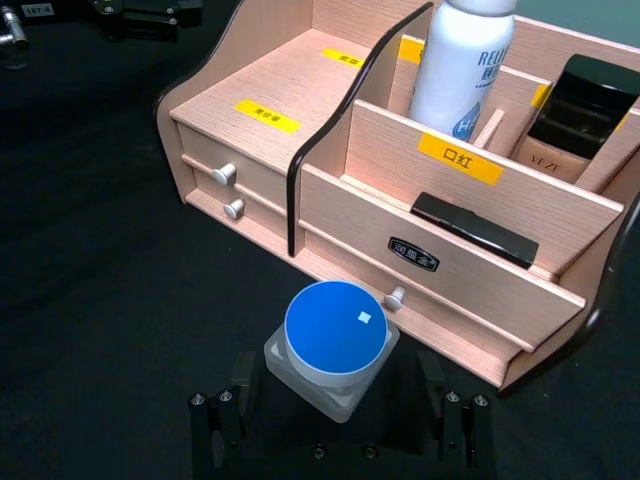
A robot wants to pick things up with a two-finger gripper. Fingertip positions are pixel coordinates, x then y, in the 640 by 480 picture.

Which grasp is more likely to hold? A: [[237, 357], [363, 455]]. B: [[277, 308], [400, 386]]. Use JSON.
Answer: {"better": "B", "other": "slips"}

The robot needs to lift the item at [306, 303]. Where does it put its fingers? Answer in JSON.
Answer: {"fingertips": [[263, 316], [399, 392]]}

